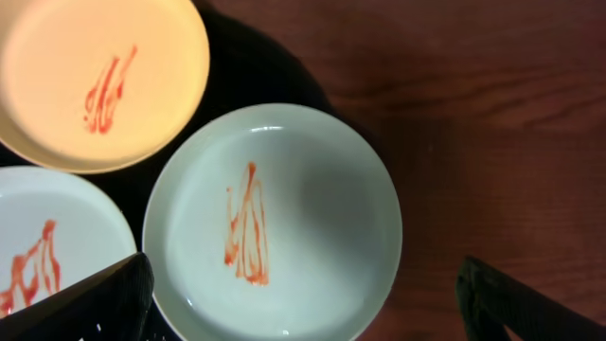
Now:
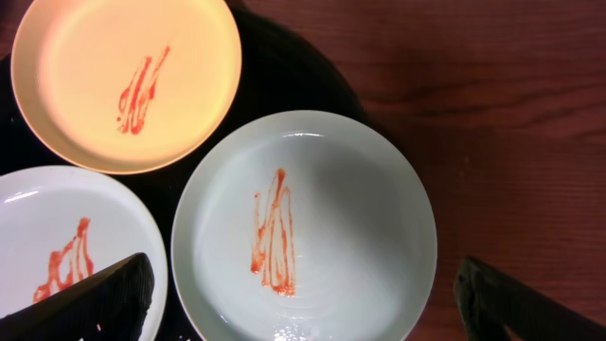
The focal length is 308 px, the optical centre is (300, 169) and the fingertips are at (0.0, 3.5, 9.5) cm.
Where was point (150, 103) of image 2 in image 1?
[118, 102]
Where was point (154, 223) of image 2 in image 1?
[125, 220]
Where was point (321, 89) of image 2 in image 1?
[288, 84]
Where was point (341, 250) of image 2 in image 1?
[308, 241]
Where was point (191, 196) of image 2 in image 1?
[162, 192]
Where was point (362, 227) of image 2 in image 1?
[331, 216]
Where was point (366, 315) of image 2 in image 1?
[334, 304]
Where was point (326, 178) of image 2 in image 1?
[296, 170]
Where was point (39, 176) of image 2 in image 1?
[2, 179]
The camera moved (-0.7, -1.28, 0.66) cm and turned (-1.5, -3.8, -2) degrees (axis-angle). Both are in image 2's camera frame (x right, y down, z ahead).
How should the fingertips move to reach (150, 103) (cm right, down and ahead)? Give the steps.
Match in image 1: (118, 102)
Lens distortion: small
Corrected for the turn = (118, 102) rotated by (1.5, 3.8, 2) degrees = (146, 90)
Disparity in y = 90 − 103 = -13 px
Pixels from centre = 90 − 169 = -79 px
Depth = (focal length × move down − pixels from centre × move ahead) ÷ disparity = (308 × (-1.28) − (-79) × 0.66) ÷ (-13) = (-394.24 − (-52.14)) ÷ (-13) = -342.1 ÷ (-13) = 26.3 cm
Right of the camera = (x − centre x) × depth ÷ focal length = (150 − 300) × 26.3 ÷ 308 = -12.8 cm
Down from the camera = (y − centre y) × depth ÷ focal length = (103 − 169) × 26.3 ÷ 308 = -5.6 cm
From the fingertips = (right, down, depth) − fingertips = (-12.8, -5.6, 26.3) − (0.0, 3.5, 9.5) = (-12.8, -9.1, 16.8) cm
Between the fingers? no
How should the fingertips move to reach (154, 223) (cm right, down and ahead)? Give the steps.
Match in image 1: (125, 220)
Lens distortion: small
Corrected for the turn = (125, 220) rotated by (1.5, 3.8, 2) degrees = (150, 205)
Disparity in y = 205 − 223 = -18 px
Pixels from centre = 205 − 169 = 36 px
Depth = (focal length × move down − pixels from centre × move ahead) ÷ disparity = (308 × (-1.28) − 36 × 0.66) ÷ (-18) = (-394.24 − 23.76) ÷ (-18) = -418 ÷ (-18) = 23.2 cm
Right of the camera = (x − centre x) × depth ÷ focal length = (154 − 300) × 23.2 ÷ 308 = -11.0 cm
Down from the camera = (y − centre y) × depth ÷ focal length = (223 − 169) × 23.2 ÷ 308 = 4.1 cm
From the fingertips = (right, down, depth) − fingertips = (-11.0, 4.1, 23.2) − (0.0, 3.5, 9.5) = (-11.0, 0.6, 13.7) cm
Between the fingers? no
